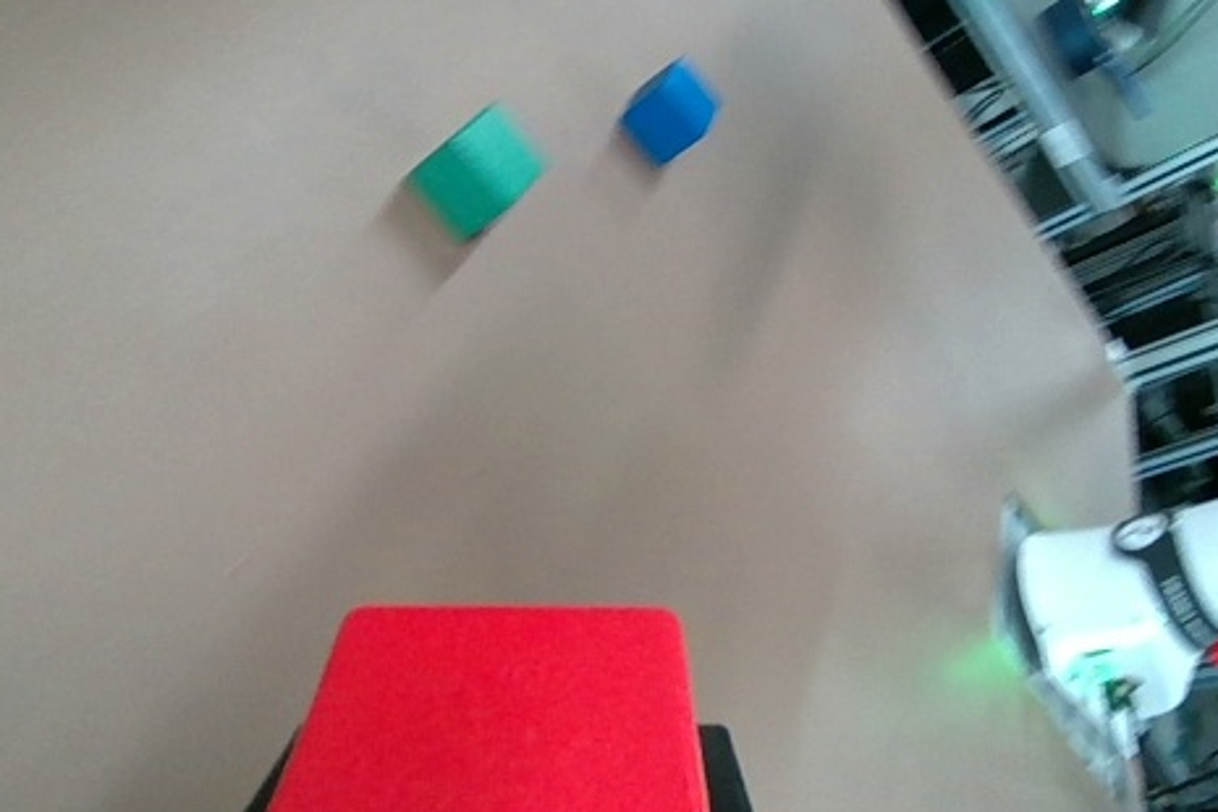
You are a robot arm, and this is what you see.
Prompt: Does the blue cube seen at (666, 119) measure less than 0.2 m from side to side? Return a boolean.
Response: true

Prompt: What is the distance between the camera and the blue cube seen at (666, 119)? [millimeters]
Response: 754 mm

